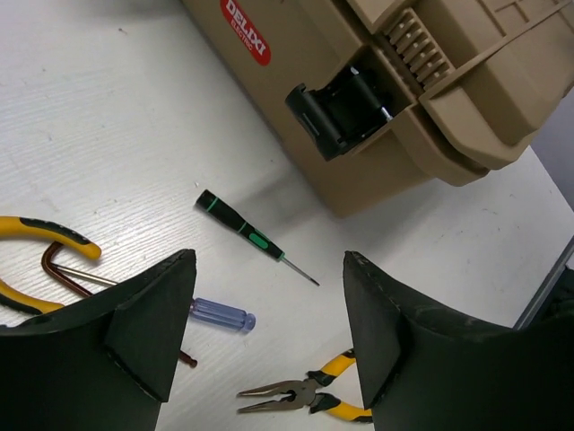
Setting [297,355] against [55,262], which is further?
[297,355]

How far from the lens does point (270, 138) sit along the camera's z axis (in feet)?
1.28

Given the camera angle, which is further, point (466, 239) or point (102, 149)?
point (466, 239)

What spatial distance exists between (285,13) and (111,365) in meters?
0.29

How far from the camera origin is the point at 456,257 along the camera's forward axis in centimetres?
46.1

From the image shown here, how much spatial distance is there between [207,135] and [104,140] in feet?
0.32

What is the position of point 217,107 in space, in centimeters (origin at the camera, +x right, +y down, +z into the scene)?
(-6.7, -11.8, 37.3)

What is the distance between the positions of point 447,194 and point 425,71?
0.31 m

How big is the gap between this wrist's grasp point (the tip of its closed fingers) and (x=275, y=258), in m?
0.20

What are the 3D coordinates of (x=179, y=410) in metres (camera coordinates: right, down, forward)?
(-0.078, 0.148, 0.270)

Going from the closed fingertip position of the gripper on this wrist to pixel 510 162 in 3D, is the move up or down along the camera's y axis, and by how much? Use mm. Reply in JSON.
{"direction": "up", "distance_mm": 54}

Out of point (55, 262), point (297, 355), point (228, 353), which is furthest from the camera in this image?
point (297, 355)

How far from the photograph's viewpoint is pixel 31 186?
275 mm

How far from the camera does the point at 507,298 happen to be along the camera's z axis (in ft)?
1.58

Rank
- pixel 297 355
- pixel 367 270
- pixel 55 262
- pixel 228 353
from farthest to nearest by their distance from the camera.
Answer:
pixel 297 355
pixel 228 353
pixel 55 262
pixel 367 270

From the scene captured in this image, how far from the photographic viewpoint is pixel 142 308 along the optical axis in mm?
95

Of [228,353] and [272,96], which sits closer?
[228,353]

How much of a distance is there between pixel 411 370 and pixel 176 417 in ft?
0.83

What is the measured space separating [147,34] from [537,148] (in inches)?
28.46

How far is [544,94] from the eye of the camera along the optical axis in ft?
0.69

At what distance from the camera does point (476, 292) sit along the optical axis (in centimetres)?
45.7

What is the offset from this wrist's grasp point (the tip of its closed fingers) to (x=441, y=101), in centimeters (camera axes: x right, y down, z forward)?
(10.6, -9.0, 6.9)

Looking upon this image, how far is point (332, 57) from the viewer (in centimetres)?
27.2

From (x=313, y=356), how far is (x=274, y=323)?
4.9 cm

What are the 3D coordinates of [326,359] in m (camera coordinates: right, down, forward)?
(0.045, 0.135, 0.336)

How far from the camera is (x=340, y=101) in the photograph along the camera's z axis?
0.26m

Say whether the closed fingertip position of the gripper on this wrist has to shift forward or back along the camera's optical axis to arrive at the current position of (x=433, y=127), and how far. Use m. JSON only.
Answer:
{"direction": "forward", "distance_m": 0.082}
